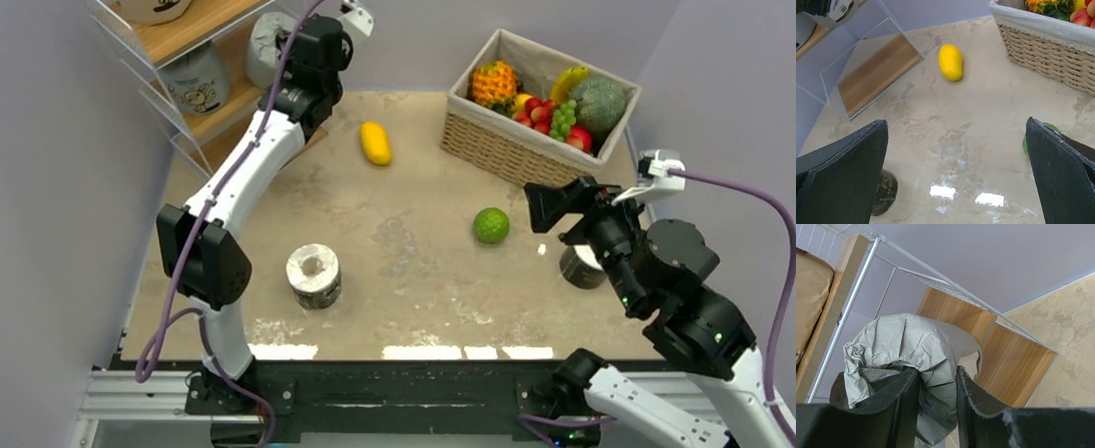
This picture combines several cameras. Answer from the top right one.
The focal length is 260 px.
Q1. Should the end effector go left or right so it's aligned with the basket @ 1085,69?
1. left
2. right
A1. 2

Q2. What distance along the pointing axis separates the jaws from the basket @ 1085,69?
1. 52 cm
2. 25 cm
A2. 2

